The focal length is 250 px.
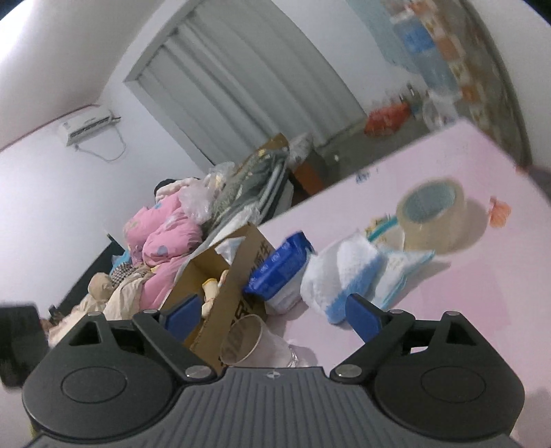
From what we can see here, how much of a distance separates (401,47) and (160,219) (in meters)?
2.03

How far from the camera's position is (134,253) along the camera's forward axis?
3.731 feet

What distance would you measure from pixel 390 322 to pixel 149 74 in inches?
145.12

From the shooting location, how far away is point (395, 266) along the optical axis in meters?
0.28

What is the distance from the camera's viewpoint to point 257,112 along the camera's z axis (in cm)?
278.7

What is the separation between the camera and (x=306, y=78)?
243.6 cm

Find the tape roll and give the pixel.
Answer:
(435,213)

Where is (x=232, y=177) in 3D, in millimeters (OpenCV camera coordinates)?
(-188, -260, 1137)

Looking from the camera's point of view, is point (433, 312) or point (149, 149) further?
point (149, 149)

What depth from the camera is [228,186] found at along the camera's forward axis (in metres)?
1.06

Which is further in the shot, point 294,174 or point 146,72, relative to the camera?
point 146,72

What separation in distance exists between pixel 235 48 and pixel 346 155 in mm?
1802

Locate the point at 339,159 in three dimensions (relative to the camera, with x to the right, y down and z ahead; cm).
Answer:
(57.0, -67.0, 215.2)

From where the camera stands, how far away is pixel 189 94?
2.75m

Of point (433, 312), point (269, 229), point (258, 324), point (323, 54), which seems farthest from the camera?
point (323, 54)

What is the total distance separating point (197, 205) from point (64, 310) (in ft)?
5.77

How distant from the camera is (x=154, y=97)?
2.77m

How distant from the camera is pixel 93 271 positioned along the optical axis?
1.96 m
